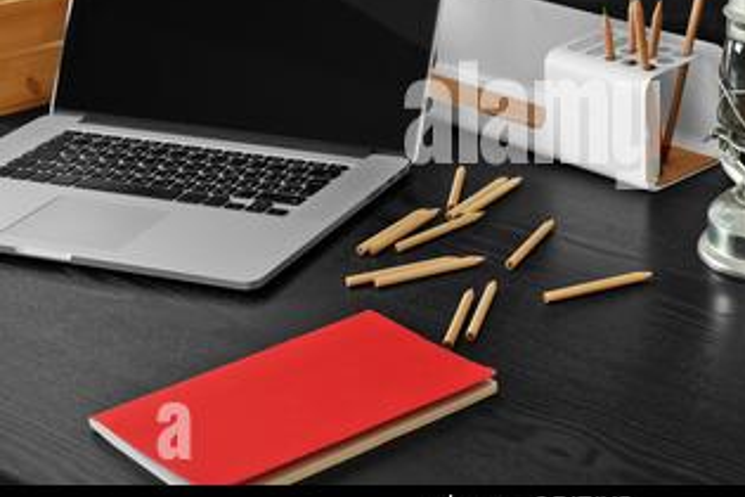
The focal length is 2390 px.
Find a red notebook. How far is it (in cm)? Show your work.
Pixel: (294, 408)
Endpoints: (109, 441), (488, 370)
Span in pixels = √((488 − 109)² + (441 − 370)²) = 386 px
Actual span ≈ 25.1 cm
Depth = focal length × actual span / span in pixels = 2390 × 25.1 / 386 = 155.4 cm
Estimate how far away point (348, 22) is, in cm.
196.0
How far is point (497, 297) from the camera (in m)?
1.722
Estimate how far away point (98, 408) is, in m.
1.583
